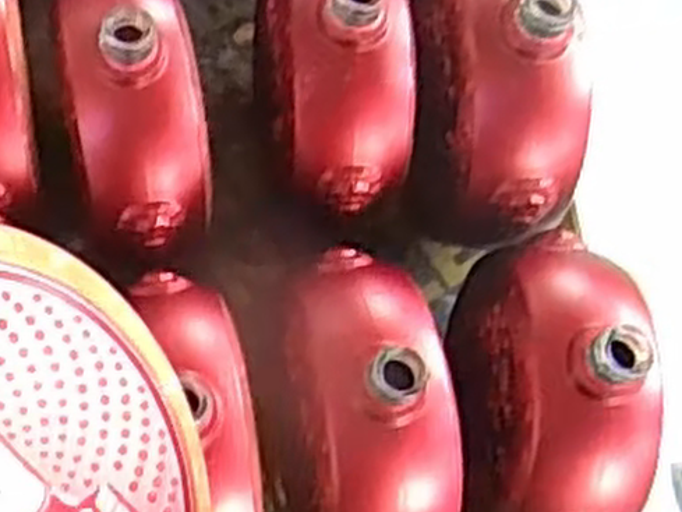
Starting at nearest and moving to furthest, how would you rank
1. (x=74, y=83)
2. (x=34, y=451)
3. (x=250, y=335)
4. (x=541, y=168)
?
(x=34, y=451) < (x=74, y=83) < (x=541, y=168) < (x=250, y=335)

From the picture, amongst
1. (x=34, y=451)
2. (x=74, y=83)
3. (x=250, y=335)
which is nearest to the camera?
(x=34, y=451)

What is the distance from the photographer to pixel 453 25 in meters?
0.532

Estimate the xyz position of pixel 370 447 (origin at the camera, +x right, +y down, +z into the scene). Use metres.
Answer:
(0.011, 0.076, 0.446)

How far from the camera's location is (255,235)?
0.614 m

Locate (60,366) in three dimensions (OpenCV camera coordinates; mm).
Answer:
(-61, 24, 238)

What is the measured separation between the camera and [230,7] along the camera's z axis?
0.640 meters

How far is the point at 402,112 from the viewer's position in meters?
0.511

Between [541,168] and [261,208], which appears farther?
[261,208]

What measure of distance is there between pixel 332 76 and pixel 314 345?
0.122m

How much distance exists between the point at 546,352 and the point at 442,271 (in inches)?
5.88

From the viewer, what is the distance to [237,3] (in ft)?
2.095

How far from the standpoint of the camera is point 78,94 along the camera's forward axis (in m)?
0.480

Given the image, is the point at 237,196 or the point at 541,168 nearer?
the point at 541,168

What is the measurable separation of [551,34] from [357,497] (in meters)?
0.210

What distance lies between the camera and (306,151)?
1.665ft

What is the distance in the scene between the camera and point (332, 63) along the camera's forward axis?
49.7 centimetres

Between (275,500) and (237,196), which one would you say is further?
(237,196)

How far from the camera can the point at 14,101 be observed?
0.477 meters

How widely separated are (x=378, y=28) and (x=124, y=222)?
13.7cm

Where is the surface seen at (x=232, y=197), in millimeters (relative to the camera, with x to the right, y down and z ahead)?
(-61, -33, 625)

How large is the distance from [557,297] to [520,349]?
1.06 inches

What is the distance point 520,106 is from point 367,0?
0.288ft
